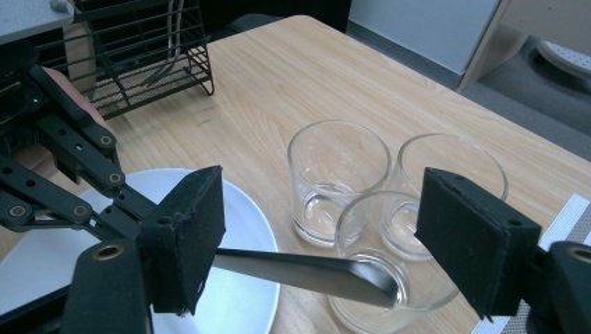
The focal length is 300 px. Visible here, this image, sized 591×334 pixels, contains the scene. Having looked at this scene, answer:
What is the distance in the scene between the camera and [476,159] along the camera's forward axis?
22.5 centimetres

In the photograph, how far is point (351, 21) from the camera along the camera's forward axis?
1.778 metres

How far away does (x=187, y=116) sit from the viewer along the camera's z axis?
1.200 feet

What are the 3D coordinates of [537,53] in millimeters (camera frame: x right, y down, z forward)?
(1368, -642, 1685)

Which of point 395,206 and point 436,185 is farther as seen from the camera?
point 395,206

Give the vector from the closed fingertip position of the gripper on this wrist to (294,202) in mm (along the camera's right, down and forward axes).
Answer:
(-8, 19, 124)

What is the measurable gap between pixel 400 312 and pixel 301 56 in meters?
0.398

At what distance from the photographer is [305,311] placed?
224 millimetres

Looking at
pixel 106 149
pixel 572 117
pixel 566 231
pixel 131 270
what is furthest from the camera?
pixel 572 117

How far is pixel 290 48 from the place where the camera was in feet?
1.575

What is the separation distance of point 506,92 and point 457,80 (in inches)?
9.61

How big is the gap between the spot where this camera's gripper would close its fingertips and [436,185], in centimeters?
4.1

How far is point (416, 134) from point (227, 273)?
0.260 meters

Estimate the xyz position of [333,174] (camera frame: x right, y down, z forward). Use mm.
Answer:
(37, 7, 278)

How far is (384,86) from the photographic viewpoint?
41.7 cm

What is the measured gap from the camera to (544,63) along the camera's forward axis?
5.315 ft

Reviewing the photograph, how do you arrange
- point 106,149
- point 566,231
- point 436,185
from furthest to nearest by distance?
point 566,231 > point 106,149 > point 436,185

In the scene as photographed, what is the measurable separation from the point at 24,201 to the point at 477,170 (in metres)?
0.278

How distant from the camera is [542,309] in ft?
0.199

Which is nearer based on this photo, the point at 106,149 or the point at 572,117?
the point at 106,149

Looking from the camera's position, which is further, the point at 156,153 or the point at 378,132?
the point at 378,132

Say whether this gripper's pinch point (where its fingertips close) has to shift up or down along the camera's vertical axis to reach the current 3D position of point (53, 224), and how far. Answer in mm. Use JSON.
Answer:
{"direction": "down", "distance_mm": 19}

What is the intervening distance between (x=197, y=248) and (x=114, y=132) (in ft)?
1.078

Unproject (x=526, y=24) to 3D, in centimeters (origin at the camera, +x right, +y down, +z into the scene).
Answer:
(89.6, -55.3, 115.7)

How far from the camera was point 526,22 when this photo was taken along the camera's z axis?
1155 mm

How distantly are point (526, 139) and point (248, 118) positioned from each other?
12.98 inches

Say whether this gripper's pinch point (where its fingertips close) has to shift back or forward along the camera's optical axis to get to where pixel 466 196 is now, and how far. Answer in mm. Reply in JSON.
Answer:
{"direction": "back", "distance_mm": 35}
